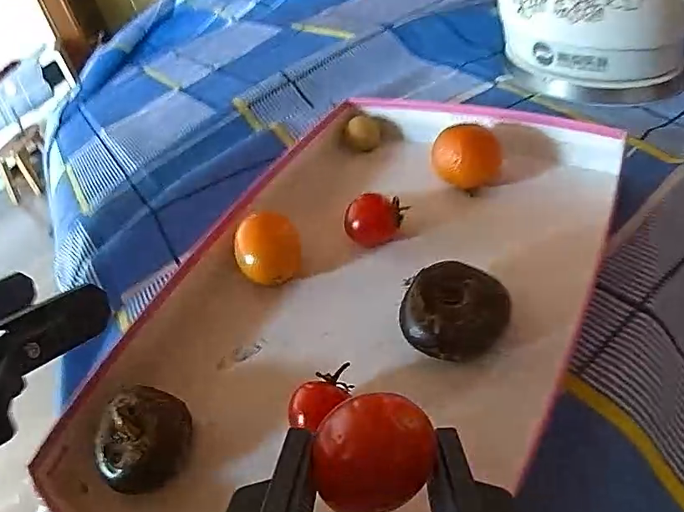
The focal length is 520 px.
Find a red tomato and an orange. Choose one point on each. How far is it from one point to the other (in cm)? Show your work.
Red tomato: pixel (374, 452), depth ≈ 10.3 cm
Orange: pixel (467, 154), depth ≈ 26.3 cm
Difference in the image plane ≈ 12.2 cm
Depth difference = 26.3 - 10.3 = 16.0 cm
Distance = √(difference in the image plane² + depth difference²) = √(12.2² + 16.0²) = 20.1 cm
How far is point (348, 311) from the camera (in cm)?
24.6
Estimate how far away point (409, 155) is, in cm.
31.8
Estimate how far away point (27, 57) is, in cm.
172.3
